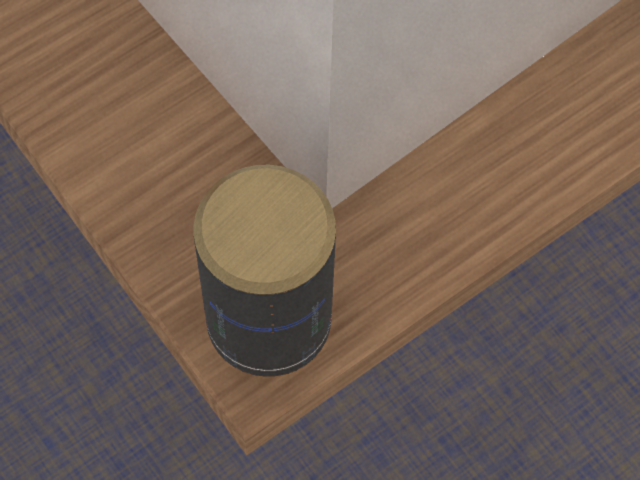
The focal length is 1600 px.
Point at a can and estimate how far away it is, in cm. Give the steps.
Pixel: (266, 268)
Endpoints: (199, 271), (333, 271)
Size in pixels = 333 - 199 = 134 px
True size ≈ 6.3 cm
Depth = focal length · true size / size in pixels = 1600 · 6.3 / 134 = 75.2 cm
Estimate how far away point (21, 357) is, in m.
1.534
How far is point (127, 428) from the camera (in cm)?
150.7
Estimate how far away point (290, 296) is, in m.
0.738
